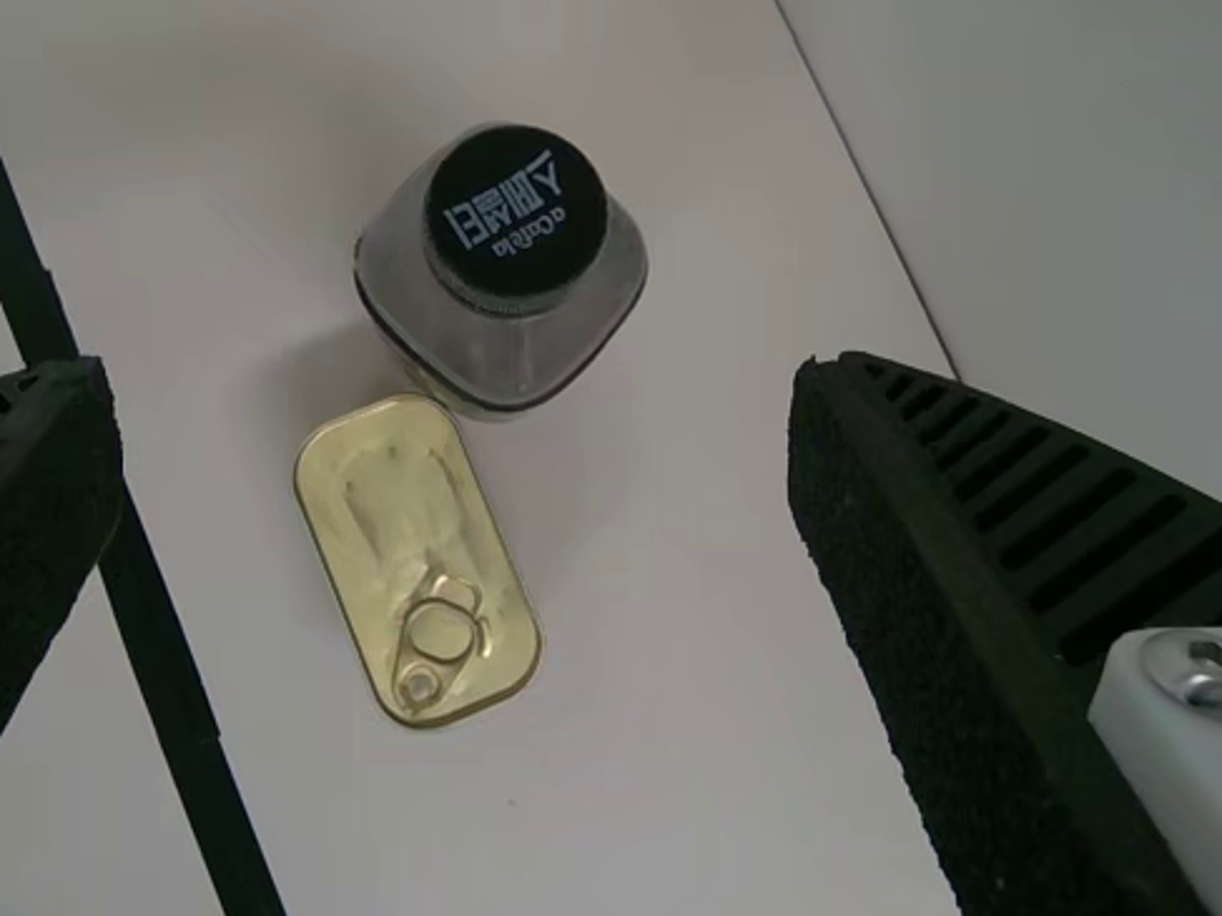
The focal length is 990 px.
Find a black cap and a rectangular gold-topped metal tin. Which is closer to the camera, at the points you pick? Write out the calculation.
Black cap: at (515, 207), depth ≈ 20.8 cm
Rectangular gold-topped metal tin: at (432, 598), depth ≈ 30.7 cm
Compare the depths: 20.8 < 30.7
Closer: black cap
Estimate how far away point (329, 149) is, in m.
0.38
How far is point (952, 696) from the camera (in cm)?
7.4
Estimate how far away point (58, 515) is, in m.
0.10
